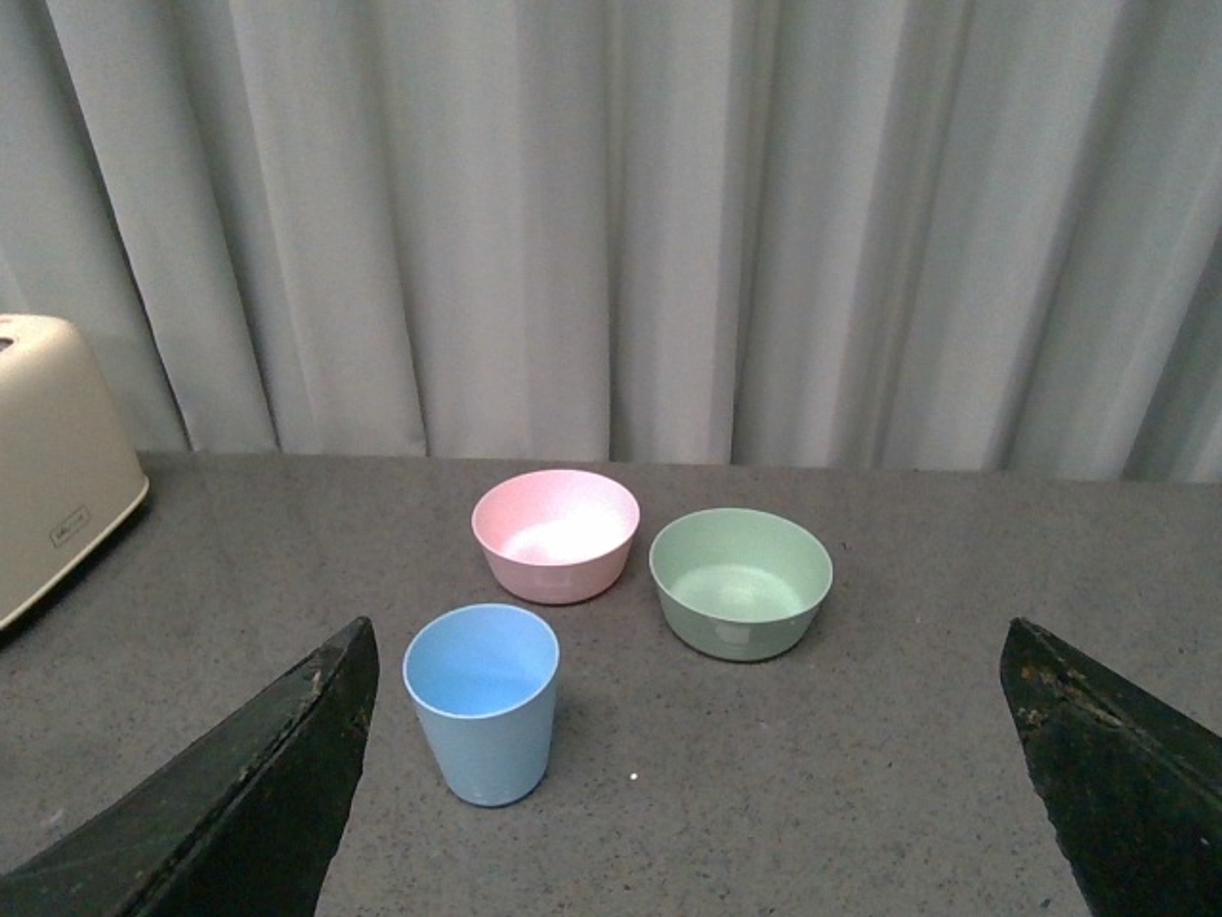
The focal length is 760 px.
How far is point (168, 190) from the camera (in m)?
0.576
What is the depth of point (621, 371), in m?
0.693
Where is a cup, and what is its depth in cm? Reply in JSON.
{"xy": [482, 667], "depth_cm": 41.6}
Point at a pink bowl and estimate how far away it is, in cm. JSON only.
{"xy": [554, 530], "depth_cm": 59.9}
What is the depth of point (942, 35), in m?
0.546
